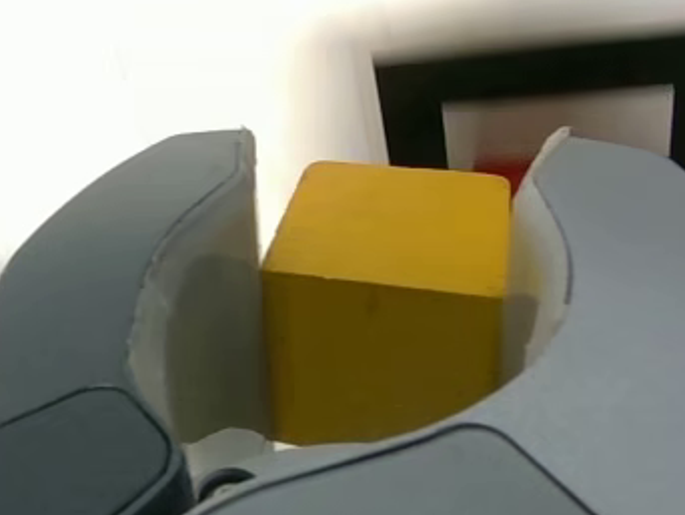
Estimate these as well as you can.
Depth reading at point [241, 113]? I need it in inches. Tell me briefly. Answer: Its depth is about 9.5 inches.
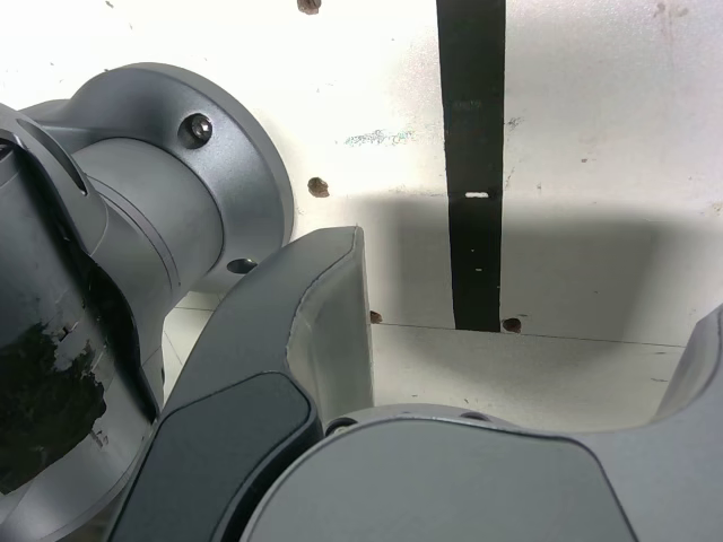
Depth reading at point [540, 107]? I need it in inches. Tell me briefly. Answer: Its depth is about 5.5 inches.
